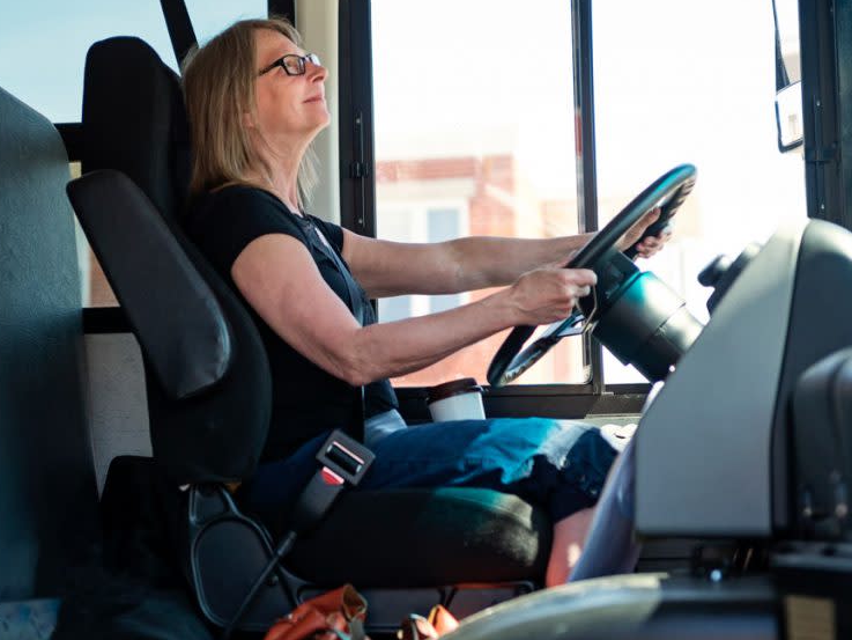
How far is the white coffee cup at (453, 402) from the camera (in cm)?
250.6
